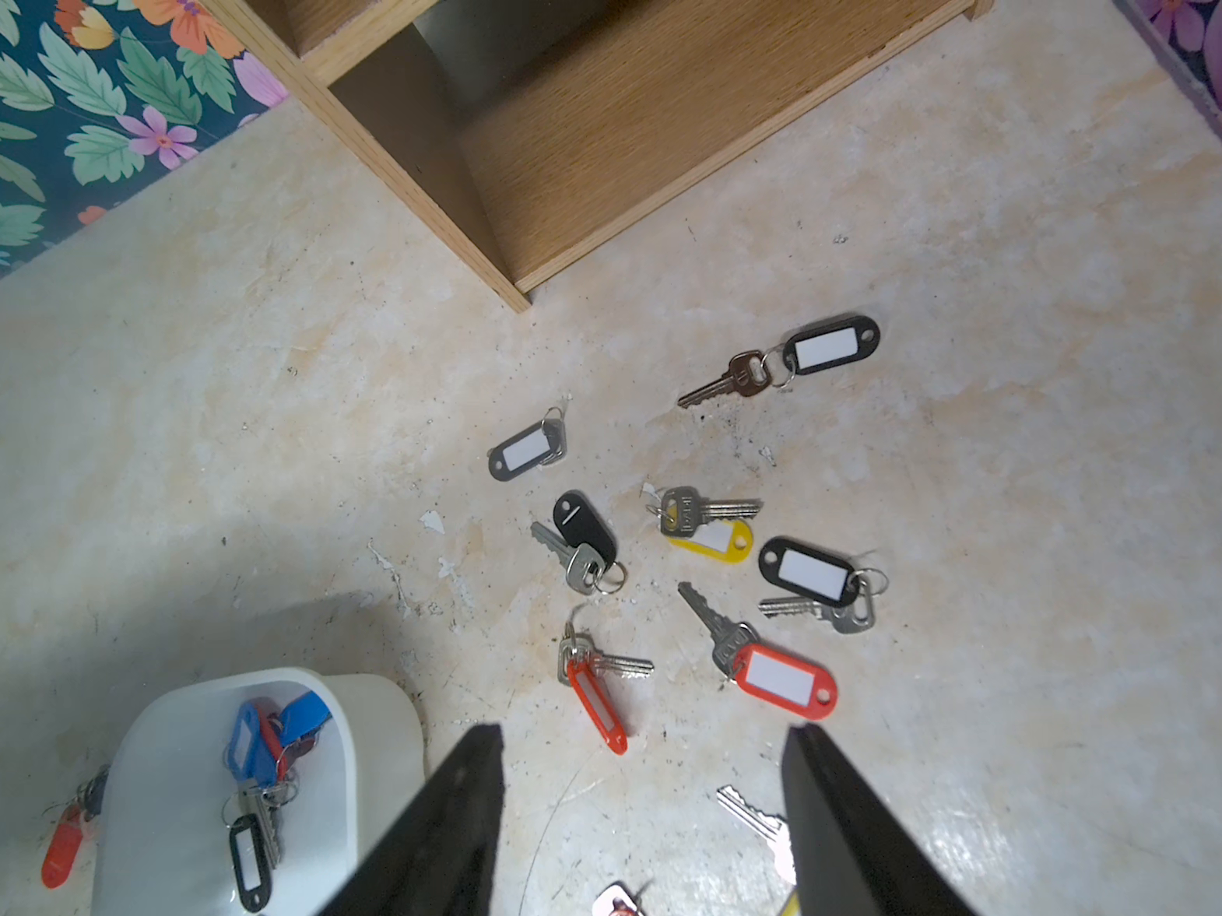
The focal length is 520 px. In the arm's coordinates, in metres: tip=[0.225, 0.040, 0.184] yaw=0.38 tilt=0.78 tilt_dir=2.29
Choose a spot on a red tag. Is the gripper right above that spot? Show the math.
Red tag: at (772, 675)
Going straight down, the gripper lands at: (743, 664)
Gap right in the picture ≈ 0.013 m
Gap up in the picture ≈ -0.004 m
Picture right, in the arm's axes = (cos(yaw), sin(yaw)) = (cos(0.38), sin(0.38)) = (0.929, 0.371)
Picture up, in the arm's axes = (-sin(yaw), cos(yaw)) = (-0.371, 0.929)
Move = gap right · picture right + gap up · picture up = 0.013 · (0.929, 0.371) + (-0.004) · (-0.371, 0.929) = (0.014, 0.001) m
Target = tip + move = (0.225, 0.040) + (0.014, 0.001) = (0.239, 0.041) m
Length of the move = √(0.014² + 0.001²) = 0.014 m
Lined up (within 0.02 m)? 0.014 < 0.02, so yes
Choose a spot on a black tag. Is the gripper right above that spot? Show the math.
Black tag: at (575, 517)
Going straight down, the gripper lands at: (743, 664)
Gap right in the picture ≈ -0.091 m
Gap up in the picture ≈ 0.072 m
Picture right, in the arm's axes = (cos(yaw), sin(yaw)) = (cos(0.38), sin(0.38)) = (0.929, 0.371)
Picture up, in the arm's axes = (-sin(yaw), cos(yaw)) = (-0.371, 0.929)
Move = gap right · picture right + gap up · picture up = -0.091 · (0.929, 0.371) + 0.072 · (-0.371, 0.929) = (-0.111, 0.033) m
Target = tip + move = (0.225, 0.040) + (-0.111, 0.033) = (0.114, 0.073) m
Length of the move = √((-0.111)² + 0.033²) = 0.116 m
Lined up (within 0.02 m)? 0.116 ≥ 0.02, so no
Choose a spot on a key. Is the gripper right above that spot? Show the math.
Key: at (746, 377)
Going straight down, the gripper lands at: (743, 664)
Gap right in the picture ≈ 0.009 m
Gap up in the picture ≈ 0.141 m
Picture right, in the arm's axes = (cos(yaw), sin(yaw)) = (cos(0.38), sin(0.38)) = (0.929, 0.371)
Picture up, in the arm's axes = (-sin(yaw), cos(yaw)) = (-0.371, 0.929)
Move = gap right · picture right + gap up · picture up = 0.009 · (0.929, 0.371) + 0.141 · (-0.371, 0.929) = (-0.044, 0.134) m
Target = tip + move = (0.225, 0.040) + (-0.044, 0.134) = (0.181, 0.174) m
Length of the move = √((-0.044)² + 0.134²) = 0.141 m
Lined up (within 0.02 m)? 0.141 ≥ 0.02, so no
